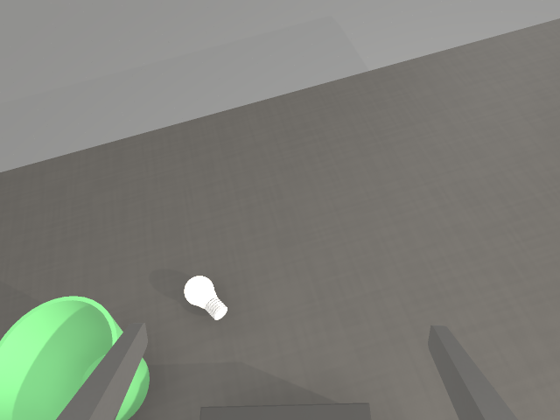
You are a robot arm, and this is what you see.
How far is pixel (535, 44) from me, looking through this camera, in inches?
18.9 in

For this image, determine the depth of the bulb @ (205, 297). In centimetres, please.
32.9 cm

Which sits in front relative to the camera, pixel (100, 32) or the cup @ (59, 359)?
the cup @ (59, 359)

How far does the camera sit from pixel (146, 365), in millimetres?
321 mm

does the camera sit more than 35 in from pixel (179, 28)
yes

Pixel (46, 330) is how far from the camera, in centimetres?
28.2 cm

